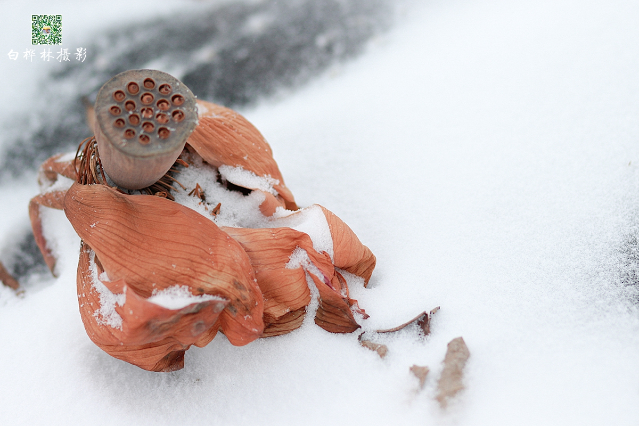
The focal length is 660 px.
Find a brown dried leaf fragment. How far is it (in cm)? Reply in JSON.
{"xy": [167, 252], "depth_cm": 22.0}
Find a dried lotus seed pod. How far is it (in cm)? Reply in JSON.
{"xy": [141, 125], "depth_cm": 21.3}
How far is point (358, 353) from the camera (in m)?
0.235
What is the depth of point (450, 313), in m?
0.240
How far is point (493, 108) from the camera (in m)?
0.294
